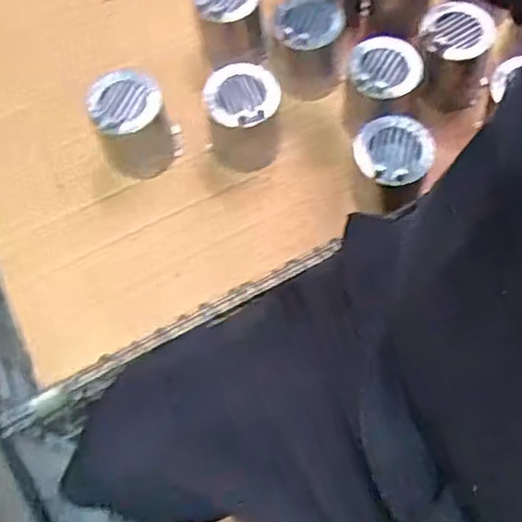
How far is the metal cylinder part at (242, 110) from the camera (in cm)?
84.1
